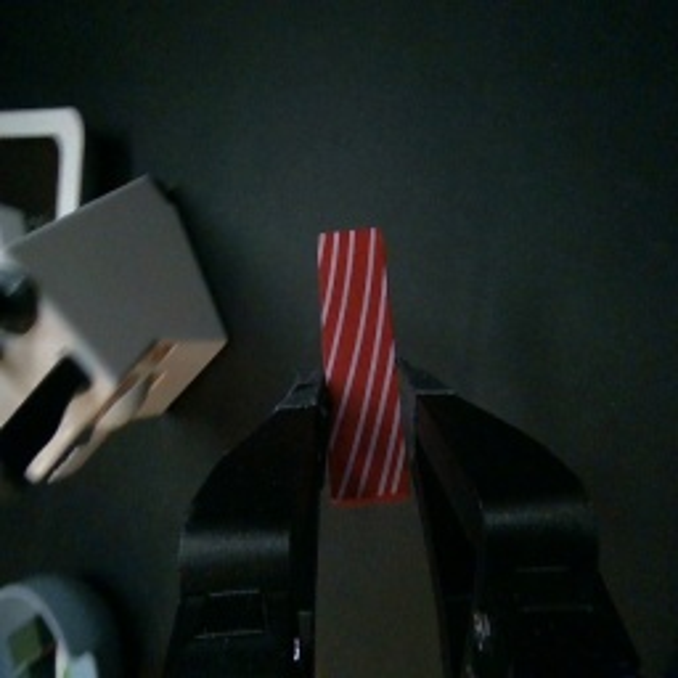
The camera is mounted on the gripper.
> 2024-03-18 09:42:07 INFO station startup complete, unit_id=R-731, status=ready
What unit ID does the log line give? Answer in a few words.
The unit ID is R-731.
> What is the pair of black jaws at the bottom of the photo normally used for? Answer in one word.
Gripping
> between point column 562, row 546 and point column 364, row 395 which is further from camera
Point column 364, row 395
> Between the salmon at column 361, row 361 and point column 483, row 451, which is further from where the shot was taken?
The salmon at column 361, row 361
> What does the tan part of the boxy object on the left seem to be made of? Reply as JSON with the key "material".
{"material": "wood"}
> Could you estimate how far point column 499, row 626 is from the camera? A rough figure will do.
7 cm
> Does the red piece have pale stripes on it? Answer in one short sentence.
Yes, the red piece has pale stripes.
